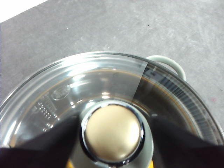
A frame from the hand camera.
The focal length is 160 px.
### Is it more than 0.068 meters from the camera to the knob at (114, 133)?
yes

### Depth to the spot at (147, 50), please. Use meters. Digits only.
0.408

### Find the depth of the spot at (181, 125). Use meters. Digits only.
0.205

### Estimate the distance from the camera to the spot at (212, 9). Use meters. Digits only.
0.515

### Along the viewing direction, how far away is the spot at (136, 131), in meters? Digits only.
0.114

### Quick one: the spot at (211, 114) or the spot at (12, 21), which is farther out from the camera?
spot at (12, 21)

